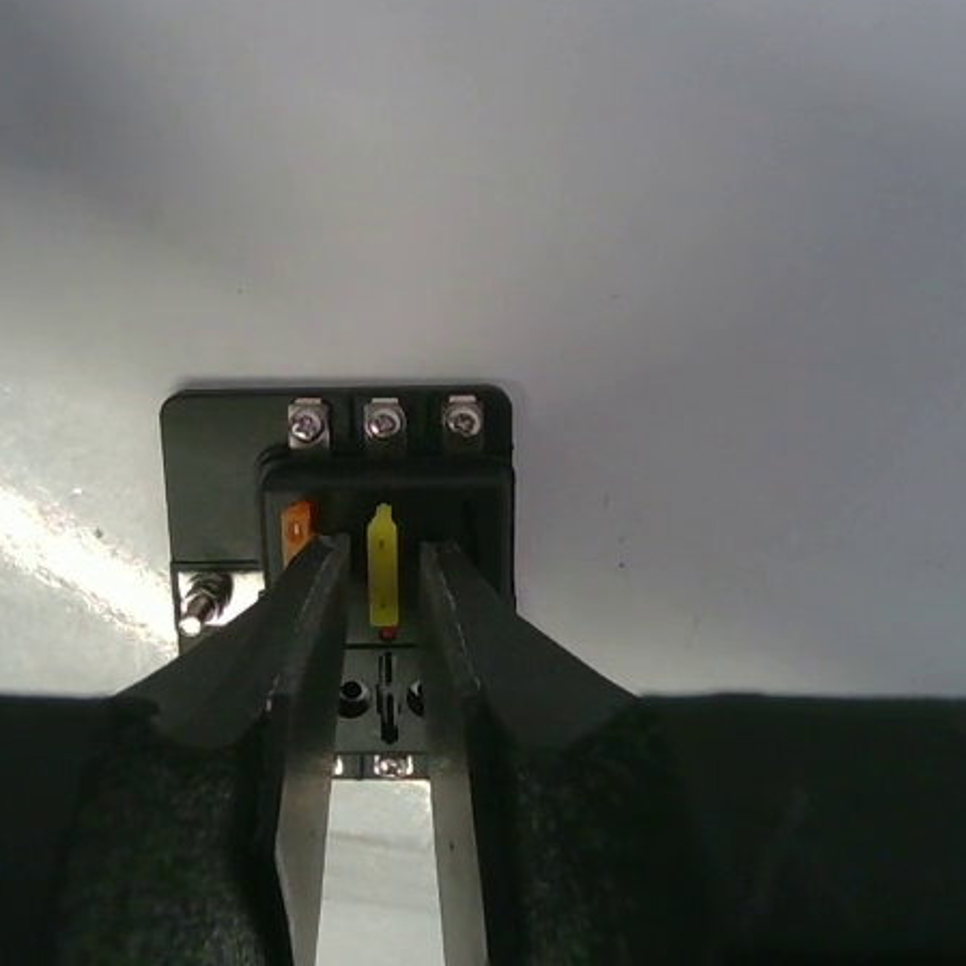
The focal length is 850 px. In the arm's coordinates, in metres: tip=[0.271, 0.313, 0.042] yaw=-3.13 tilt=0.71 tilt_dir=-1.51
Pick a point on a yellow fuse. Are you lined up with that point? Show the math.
Yellow fuse: at (384, 590)
Spot straight below the gripper: (369, 545)
Offset right in the image ≈ 0.003 m
Offset up in the image ≈ -0.009 m
Image right, in the arm's axes = (cos(yaw), sin(yaw)) = (cos(-3.13), sin(-3.13)) = (-1.000, -0.012)
Image up, in the arm's axes = (-sin(yaw), cos(yaw)) = (0.012, -1.000)
Move = offset right * image right + offset up * image up = 0.003 * (-1.000, -0.012) + (-0.009) * (0.012, -1.000) = (-0.003, 0.009) m
Goal = tip + move = (0.271, 0.313) + (-0.003, 0.009) = (0.268, 0.322) m
Distance to move = sqrt((-0.003)^2 + 0.009^2) = 0.009 m
Lined up (within 0.02 m)? 0.009 < 0.02, so yes
